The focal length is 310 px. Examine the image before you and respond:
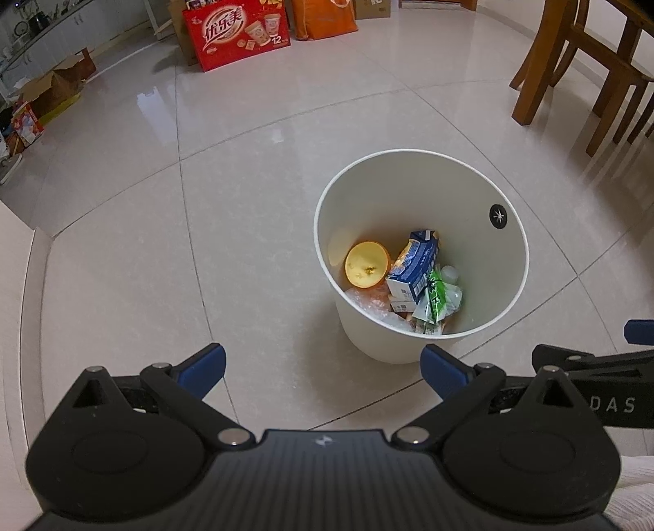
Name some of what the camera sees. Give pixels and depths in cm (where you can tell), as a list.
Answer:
- white round bin (408, 163)
- blue carton (413, 266)
- orange cup (366, 264)
- orange bag (322, 18)
- red printed box (237, 30)
- green wrapper (435, 294): 42.7 cm

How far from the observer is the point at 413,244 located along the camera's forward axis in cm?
44.6

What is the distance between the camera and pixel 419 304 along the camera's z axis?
0.434 m

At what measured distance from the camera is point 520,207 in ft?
2.012
